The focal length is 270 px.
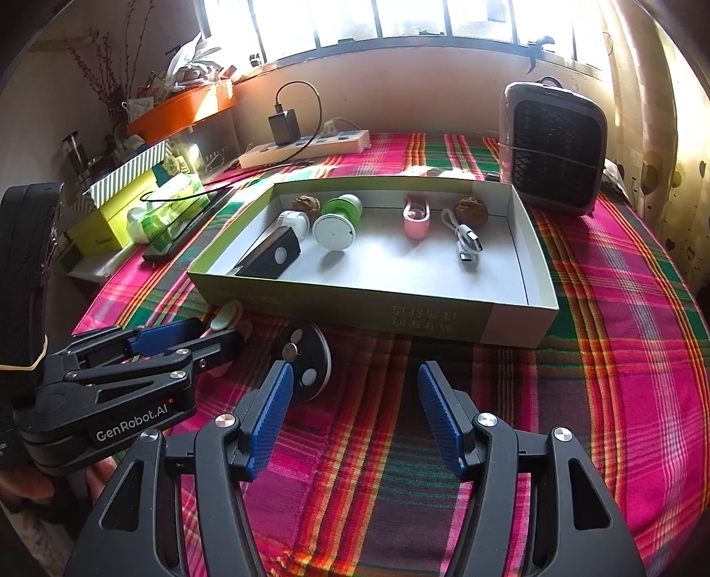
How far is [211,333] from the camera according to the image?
0.159 m

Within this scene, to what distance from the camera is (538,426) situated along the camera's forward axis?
0.340 feet

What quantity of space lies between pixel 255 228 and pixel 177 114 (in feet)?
1.365

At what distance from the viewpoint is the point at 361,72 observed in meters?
0.422

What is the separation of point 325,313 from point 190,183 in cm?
36.8

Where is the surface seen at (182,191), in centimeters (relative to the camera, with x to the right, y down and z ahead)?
(-26.9, -16.9, 34.7)

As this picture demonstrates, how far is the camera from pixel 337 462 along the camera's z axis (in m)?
0.113

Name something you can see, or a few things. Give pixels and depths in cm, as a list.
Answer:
- box (443,318): 13.5 cm
- black disc (306,360): 13.1 cm
- small dark heater (552,151): 17.8 cm

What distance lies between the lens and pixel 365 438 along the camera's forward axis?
12.0 cm

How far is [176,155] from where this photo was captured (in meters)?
0.463

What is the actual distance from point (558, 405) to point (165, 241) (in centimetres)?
43.8

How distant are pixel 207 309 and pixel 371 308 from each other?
0.461 feet

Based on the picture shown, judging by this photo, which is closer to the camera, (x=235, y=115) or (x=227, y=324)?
(x=227, y=324)

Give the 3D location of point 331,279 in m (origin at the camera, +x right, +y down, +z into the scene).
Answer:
(-0.016, -0.013, 0.199)

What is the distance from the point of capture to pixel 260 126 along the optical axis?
0.554m

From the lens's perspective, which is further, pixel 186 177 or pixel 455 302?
pixel 186 177

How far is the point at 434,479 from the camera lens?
100 millimetres

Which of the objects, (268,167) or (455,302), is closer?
(455,302)
